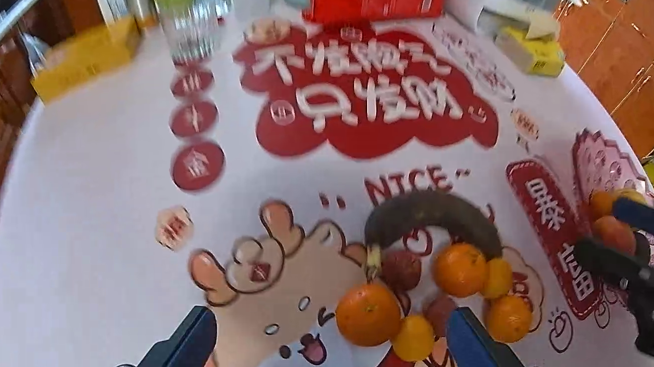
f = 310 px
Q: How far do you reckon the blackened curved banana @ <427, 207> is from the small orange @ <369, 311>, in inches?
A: ~4.1 in
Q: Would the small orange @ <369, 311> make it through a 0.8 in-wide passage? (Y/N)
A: N
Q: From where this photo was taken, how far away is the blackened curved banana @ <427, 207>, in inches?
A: ~9.8 in
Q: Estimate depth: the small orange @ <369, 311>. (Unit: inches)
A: ~7.8 in
